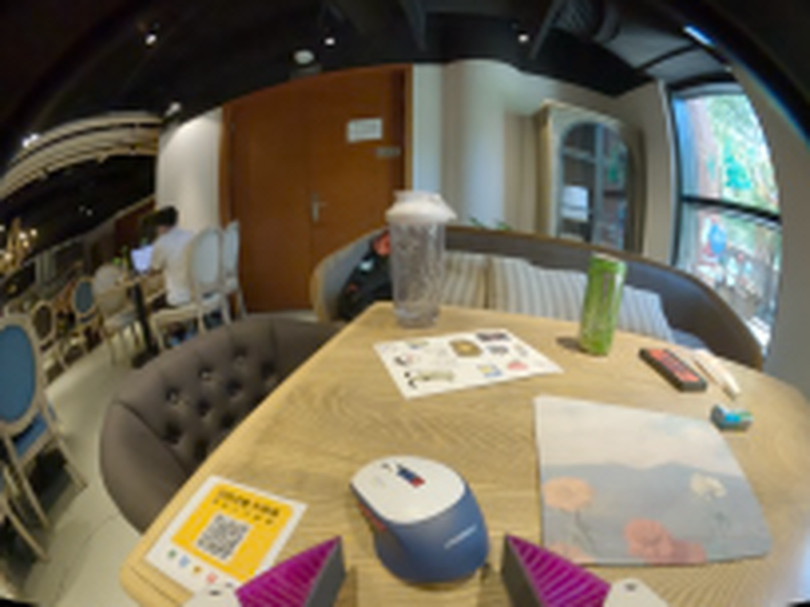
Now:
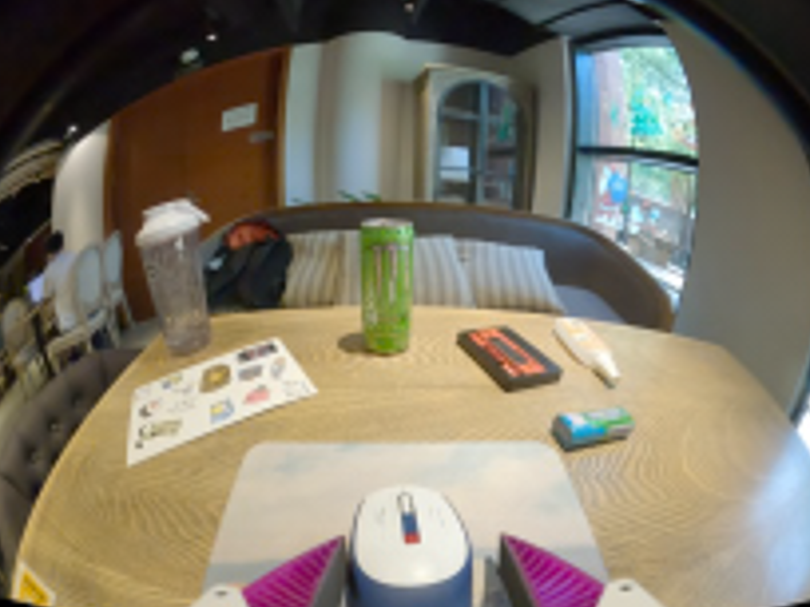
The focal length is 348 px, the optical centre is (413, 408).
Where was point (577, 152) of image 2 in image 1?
[683, 201]
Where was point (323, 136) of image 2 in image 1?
[450, 161]
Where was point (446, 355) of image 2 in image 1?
[634, 362]
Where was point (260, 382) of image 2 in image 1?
[512, 357]
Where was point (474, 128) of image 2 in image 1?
[592, 170]
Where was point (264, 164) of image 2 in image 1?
[391, 180]
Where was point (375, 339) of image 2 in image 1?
[590, 342]
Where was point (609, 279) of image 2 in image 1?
[712, 327]
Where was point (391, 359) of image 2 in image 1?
[600, 358]
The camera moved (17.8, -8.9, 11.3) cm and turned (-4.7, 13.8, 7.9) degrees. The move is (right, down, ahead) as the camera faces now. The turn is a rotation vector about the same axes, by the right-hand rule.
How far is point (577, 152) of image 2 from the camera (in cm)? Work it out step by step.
Same point in image 1: (683, 201)
Lens distortion: too large to triangulate
Depth ≈ 168.3 cm
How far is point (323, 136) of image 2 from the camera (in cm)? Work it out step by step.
Same point in image 1: (450, 161)
Lens distortion: too large to triangulate
Depth ≈ 202.5 cm
